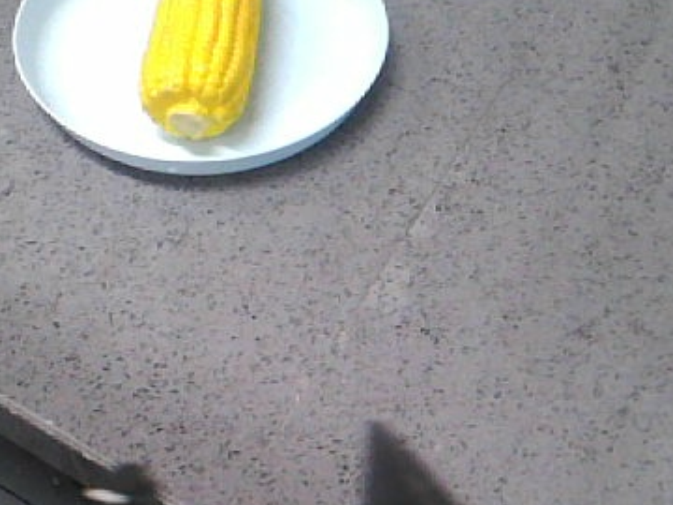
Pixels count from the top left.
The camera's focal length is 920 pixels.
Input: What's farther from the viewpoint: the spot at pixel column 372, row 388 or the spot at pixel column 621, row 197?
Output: I'd go with the spot at pixel column 621, row 197.
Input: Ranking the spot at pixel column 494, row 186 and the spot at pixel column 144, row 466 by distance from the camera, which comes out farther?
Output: I'd go with the spot at pixel column 494, row 186.
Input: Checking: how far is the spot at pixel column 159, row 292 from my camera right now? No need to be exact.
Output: 38 centimeters, roughly.
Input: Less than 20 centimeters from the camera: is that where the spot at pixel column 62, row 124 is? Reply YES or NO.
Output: NO
